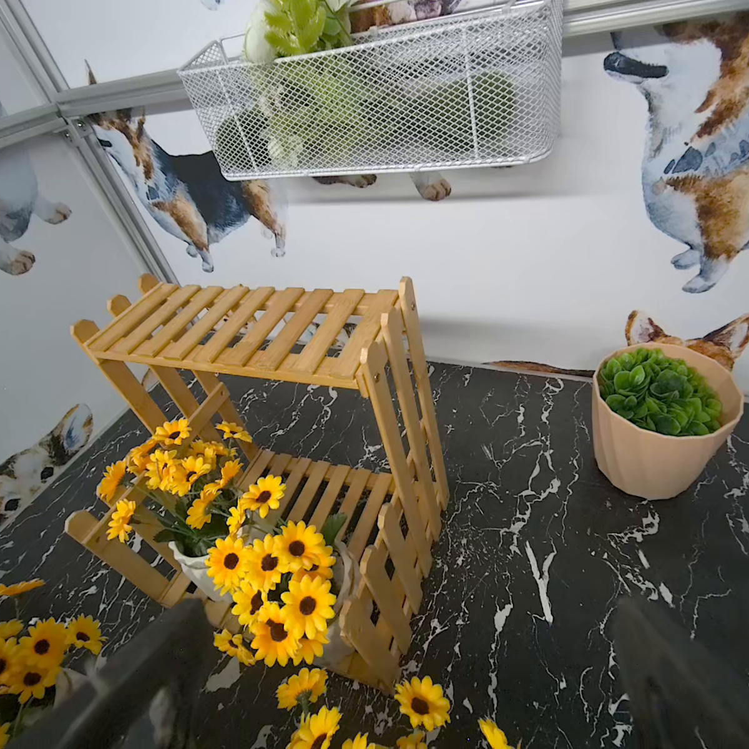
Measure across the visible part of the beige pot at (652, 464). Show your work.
True size: about 16.2 cm
Edge pixels: (609, 478), (697, 353)
Apparent size = sqrt((697 - 609)^2 + (478 - 353)^2) = 153 px
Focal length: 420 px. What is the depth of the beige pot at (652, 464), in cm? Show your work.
Distance = focal length * true size / apparent size = 420 * 16.2 / 153 = 44.5 cm
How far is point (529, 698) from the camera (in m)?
0.373
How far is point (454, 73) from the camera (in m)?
0.368
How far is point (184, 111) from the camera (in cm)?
63.2
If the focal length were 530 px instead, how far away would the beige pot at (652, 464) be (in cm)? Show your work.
Distance = focal length * true size / apparent size = 530 * 16.2 / 153 = 56.1 cm
